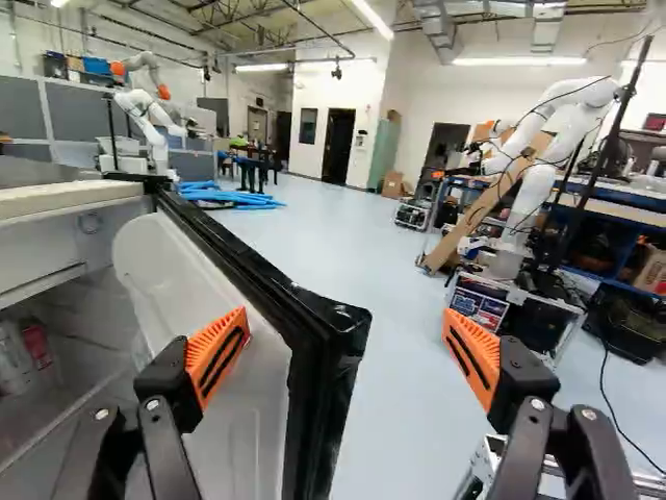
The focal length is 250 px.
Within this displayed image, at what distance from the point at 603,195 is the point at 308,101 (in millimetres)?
7475

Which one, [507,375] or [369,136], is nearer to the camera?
[507,375]

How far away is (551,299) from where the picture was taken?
113.7 cm

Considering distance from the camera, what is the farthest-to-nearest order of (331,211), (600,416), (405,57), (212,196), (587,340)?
1. (405,57)
2. (331,211)
3. (212,196)
4. (587,340)
5. (600,416)

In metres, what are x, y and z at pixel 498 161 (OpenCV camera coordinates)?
(0.783, -0.499, 1.243)

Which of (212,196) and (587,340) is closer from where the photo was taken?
(587,340)

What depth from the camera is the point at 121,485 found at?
0.306ft

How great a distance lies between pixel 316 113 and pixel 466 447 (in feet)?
26.384

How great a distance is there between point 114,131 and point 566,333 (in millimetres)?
3913

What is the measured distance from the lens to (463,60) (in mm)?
5383

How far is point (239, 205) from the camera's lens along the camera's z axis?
3.506 meters

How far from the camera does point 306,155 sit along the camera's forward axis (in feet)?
25.166

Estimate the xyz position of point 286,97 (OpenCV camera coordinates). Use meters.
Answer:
(-1.791, -5.160, 7.776)

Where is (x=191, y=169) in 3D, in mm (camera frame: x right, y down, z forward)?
(-2057, -1247, 3348)

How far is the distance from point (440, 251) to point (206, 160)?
333.4 cm

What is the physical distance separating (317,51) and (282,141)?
8.454 ft

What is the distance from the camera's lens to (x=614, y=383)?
1.322m

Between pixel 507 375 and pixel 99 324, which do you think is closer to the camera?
pixel 507 375

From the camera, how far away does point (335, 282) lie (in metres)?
1.895

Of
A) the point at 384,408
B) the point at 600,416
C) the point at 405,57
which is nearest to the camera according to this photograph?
the point at 600,416

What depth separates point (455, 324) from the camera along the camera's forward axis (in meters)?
0.160

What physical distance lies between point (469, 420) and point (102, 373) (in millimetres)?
1247

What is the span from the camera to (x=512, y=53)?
16.442ft
